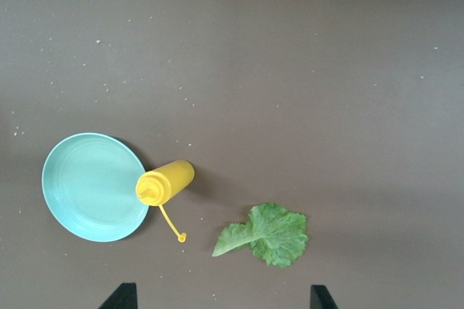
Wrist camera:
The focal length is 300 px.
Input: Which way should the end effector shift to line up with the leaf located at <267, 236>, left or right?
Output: right
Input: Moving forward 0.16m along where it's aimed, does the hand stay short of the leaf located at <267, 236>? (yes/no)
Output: yes
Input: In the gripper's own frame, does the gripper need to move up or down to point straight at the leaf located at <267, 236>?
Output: down
